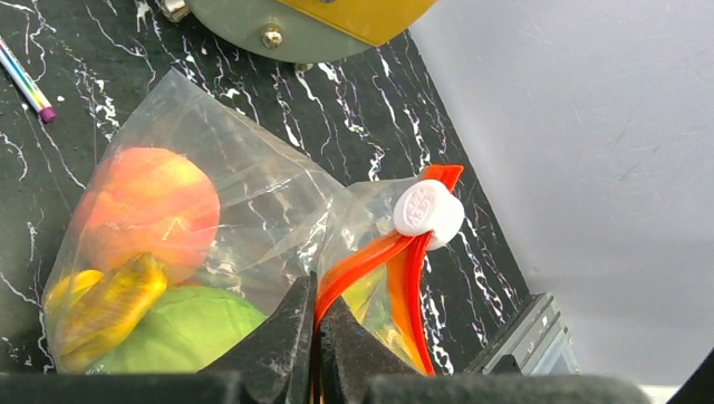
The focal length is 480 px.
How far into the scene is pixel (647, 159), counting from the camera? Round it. Roughly 67 cm from the viewpoint.
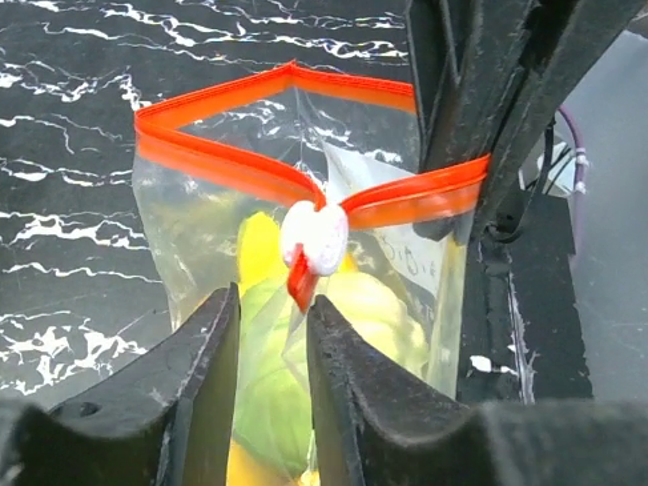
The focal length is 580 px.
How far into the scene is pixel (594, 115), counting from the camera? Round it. Roughly 63 cm from the viewpoint.
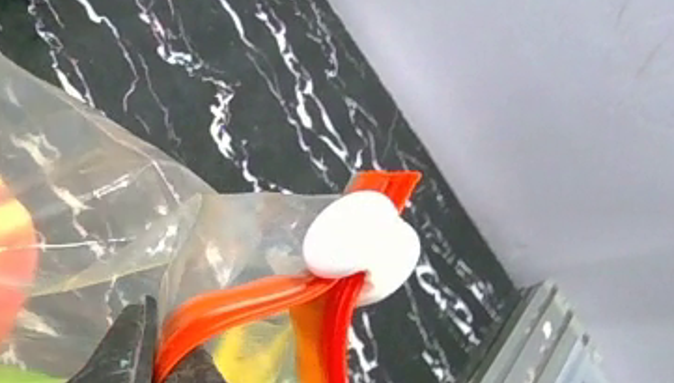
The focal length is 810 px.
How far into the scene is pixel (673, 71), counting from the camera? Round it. Roughly 72 cm from the viewpoint.
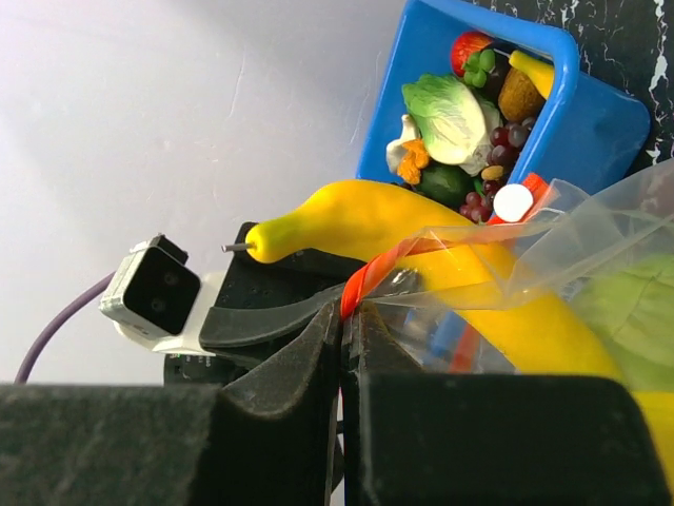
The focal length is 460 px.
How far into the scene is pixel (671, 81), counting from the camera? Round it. Roughly 35 cm from the viewpoint.
